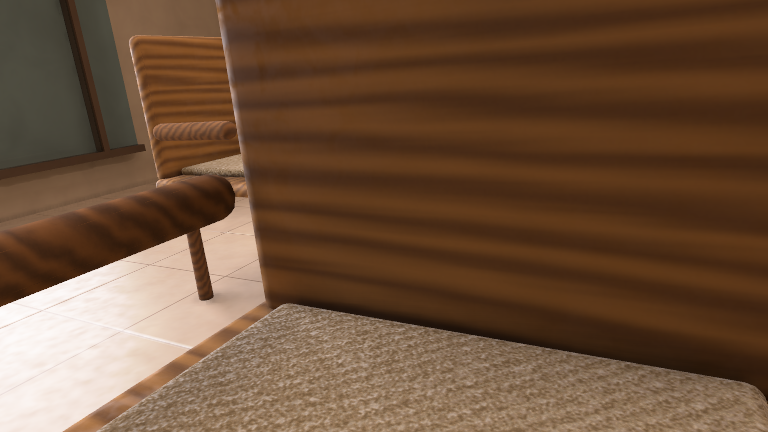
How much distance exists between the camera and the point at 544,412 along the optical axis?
0.390 metres

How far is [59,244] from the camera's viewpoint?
424 mm

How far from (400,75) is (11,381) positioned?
1635 millimetres

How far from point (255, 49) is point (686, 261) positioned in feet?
1.599

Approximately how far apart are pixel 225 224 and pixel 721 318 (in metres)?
2.851

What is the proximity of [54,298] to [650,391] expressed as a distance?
233.7cm

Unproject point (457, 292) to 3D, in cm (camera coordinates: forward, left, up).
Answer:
(53.1, -7.9, -8.3)

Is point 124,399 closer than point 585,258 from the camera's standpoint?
No

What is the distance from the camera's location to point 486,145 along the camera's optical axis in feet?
1.544

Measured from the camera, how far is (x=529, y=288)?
0.492 meters

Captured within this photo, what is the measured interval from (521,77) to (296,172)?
0.921 feet

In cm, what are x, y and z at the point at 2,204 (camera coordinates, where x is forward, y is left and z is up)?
(356.2, 276.3, 8.3)

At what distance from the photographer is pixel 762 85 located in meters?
0.362

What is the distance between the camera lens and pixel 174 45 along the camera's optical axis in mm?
1788

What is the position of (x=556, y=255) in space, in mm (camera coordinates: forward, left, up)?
(469, -165, -38)

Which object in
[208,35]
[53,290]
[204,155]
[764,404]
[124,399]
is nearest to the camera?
[764,404]

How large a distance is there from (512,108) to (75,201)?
4437 millimetres

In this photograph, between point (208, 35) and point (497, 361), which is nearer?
point (497, 361)

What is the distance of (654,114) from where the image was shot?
39.9 cm

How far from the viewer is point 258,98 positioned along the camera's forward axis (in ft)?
1.909

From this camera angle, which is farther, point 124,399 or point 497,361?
point 124,399

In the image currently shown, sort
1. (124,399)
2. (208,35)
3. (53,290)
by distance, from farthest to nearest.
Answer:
1. (208,35)
2. (53,290)
3. (124,399)

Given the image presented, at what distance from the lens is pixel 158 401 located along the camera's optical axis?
44.8 cm
